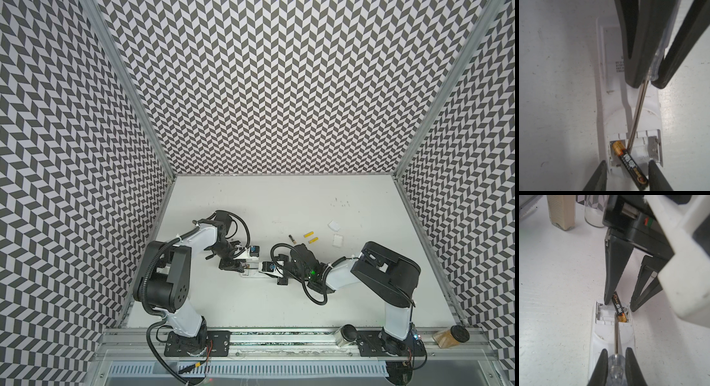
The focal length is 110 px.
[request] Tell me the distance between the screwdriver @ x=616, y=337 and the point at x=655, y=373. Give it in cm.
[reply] 7.1 centimeters
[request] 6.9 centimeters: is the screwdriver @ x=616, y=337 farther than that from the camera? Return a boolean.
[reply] True
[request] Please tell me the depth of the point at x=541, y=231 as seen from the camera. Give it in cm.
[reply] 23.9 centimeters
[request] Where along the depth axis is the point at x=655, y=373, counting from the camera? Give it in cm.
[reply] 13.2 centimeters
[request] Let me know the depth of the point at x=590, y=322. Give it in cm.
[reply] 14.6 centimeters
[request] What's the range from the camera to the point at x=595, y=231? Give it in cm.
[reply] 32.2 centimeters
